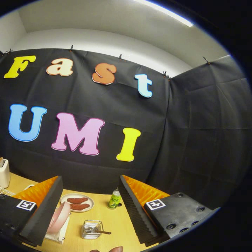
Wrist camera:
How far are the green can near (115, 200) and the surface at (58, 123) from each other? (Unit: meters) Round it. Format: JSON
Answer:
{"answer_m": 0.67}
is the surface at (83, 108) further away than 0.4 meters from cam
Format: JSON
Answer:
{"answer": true}
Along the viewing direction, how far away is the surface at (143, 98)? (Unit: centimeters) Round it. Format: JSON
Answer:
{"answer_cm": 97}
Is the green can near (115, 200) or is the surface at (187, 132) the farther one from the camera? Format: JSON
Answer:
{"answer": "surface at (187, 132)"}
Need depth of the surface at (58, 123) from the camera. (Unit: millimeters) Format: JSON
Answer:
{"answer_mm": 686}
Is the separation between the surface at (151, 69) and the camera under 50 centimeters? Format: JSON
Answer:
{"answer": false}
